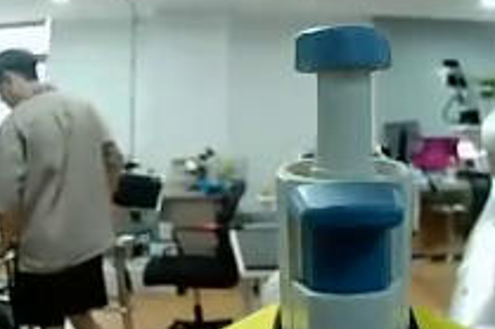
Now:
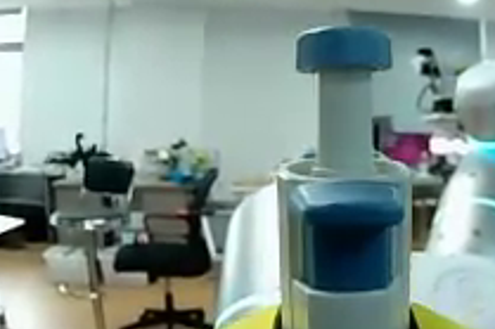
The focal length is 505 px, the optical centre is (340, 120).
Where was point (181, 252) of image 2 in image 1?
[209, 264]
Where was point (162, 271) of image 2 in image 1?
[191, 283]
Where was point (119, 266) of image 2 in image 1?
[148, 279]
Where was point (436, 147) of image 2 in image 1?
[465, 152]
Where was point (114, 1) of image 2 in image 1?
[138, 12]
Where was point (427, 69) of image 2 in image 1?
[453, 81]
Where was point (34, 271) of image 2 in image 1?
hidden
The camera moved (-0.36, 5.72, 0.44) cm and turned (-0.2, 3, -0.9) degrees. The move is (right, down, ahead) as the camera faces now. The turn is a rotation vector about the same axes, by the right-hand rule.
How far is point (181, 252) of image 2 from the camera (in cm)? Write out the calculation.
Same point in image 1: (209, 264)
Lens distortion: too large to triangulate
Estimated depth ~ 249.1 cm
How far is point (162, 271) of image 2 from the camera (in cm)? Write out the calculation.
Same point in image 1: (191, 283)
Lens distortion: too large to triangulate
Estimated depth ~ 237.1 cm
